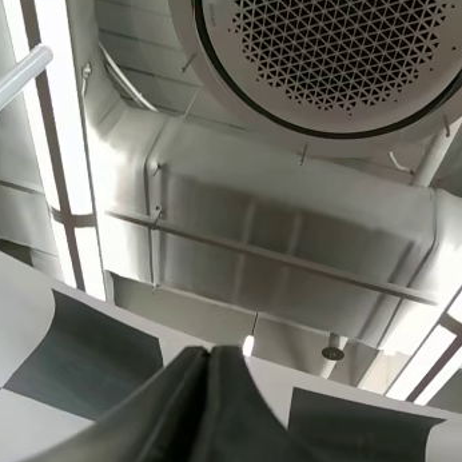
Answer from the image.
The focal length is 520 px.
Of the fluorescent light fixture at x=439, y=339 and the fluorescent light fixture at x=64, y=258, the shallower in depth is the fluorescent light fixture at x=439, y=339.
